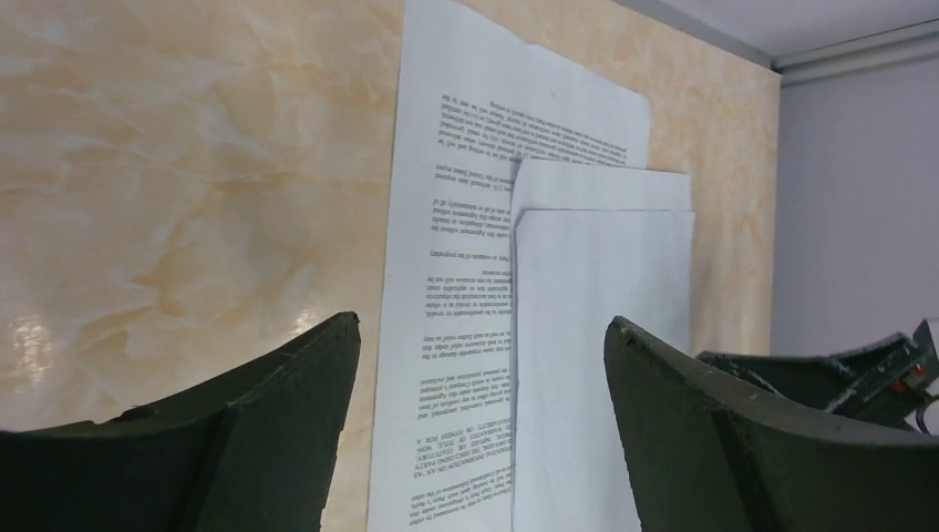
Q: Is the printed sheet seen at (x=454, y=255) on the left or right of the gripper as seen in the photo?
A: left
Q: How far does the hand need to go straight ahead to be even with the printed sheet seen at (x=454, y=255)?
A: 3.2 inches
